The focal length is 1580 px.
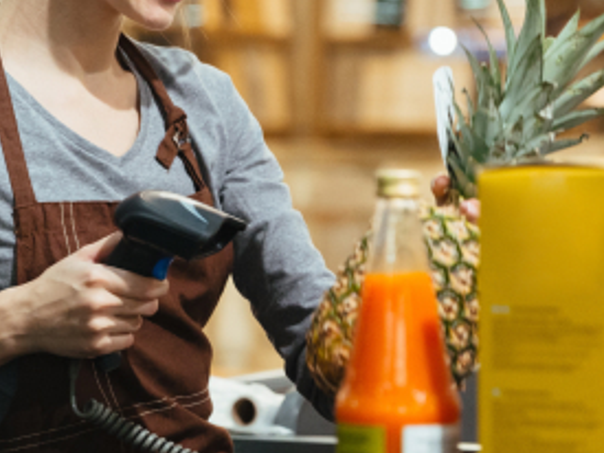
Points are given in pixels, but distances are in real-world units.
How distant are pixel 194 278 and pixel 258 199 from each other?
16 cm

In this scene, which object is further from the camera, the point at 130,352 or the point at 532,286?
the point at 130,352

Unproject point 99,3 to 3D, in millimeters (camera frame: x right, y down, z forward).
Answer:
(-210, -232, 1634)

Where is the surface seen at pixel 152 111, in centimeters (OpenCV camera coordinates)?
(-16, -12, 169)

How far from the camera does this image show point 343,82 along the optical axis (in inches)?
296

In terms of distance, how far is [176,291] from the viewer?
5.29ft

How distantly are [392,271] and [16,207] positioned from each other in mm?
670

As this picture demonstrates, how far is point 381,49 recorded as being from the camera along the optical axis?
7.43 metres

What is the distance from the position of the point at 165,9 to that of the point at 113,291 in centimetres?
38

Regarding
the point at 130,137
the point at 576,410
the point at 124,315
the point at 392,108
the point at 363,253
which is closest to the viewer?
the point at 576,410

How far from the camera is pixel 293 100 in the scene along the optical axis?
25.0 ft

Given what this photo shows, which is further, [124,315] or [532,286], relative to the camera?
[124,315]

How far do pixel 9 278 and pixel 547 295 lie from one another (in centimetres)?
75

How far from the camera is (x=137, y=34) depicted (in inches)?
307

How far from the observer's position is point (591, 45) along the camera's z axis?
137 centimetres

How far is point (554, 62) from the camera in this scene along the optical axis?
1370mm

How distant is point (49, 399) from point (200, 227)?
43 centimetres

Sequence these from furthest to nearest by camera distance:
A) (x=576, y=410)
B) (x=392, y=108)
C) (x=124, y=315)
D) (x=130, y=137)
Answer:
(x=392, y=108), (x=130, y=137), (x=124, y=315), (x=576, y=410)

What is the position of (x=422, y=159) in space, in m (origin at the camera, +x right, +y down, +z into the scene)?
(0.56, -0.31, 7.44)

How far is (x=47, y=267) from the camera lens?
1.51 m

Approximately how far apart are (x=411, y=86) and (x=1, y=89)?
593cm

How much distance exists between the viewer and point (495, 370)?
917mm

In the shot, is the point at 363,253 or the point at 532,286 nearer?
the point at 532,286
